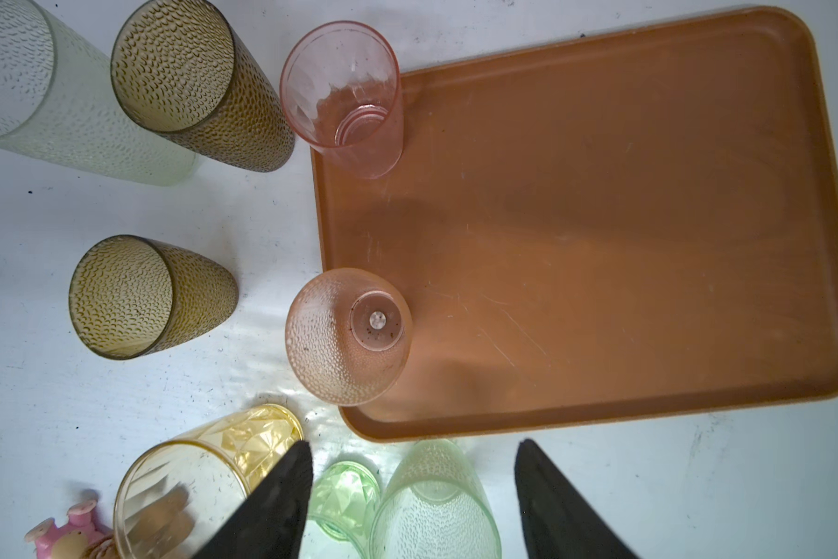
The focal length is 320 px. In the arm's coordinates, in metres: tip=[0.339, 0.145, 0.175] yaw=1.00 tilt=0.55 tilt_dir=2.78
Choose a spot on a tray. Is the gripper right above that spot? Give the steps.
Tray: pixel (601, 225)
Going straight down, the gripper lands at: (437, 357)
Error right in the image: about 0.127 m
Error up in the image: about 0.096 m
Image right, in the arm's axes = (cos(yaw), sin(yaw)) = (cos(1.00), sin(1.00)) = (0.540, 0.841)
Image up, in the arm's axes = (-sin(yaw), cos(yaw)) = (-0.841, 0.540)
Move = error right * image right + error up * image up = 0.127 * (0.540, 0.841) + 0.096 * (-0.841, 0.540) = (-0.012, 0.159) m
New position = tip + move = (0.339, 0.145) + (-0.012, 0.159) = (0.327, 0.304) m
Length of the move = sqrt((-0.012)^2 + 0.159^2) = 0.159 m
Lined up (within 0.02 m)? 0.159 >= 0.02, so no
